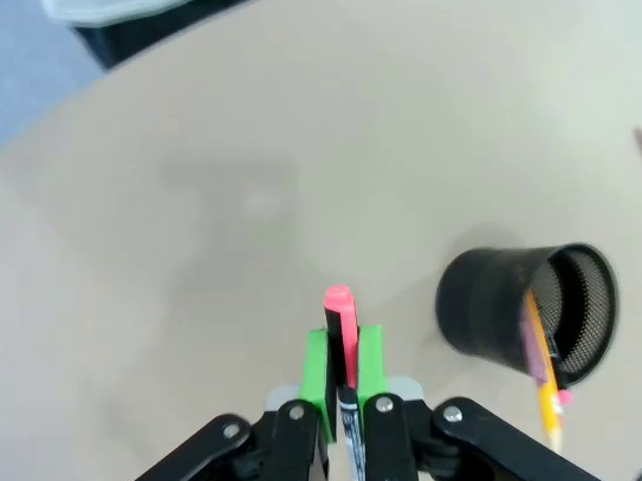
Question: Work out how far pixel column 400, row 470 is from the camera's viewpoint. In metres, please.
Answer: I'd say 0.083 m.

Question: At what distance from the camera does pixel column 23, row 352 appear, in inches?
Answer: Approximately 9.4 in.

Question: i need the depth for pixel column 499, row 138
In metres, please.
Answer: I'd say 0.310 m.

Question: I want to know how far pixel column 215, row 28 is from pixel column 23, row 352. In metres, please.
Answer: About 0.261 m.

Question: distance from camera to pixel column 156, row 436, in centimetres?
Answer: Depth: 25.5 cm.

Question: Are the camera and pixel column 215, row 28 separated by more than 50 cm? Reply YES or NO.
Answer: NO

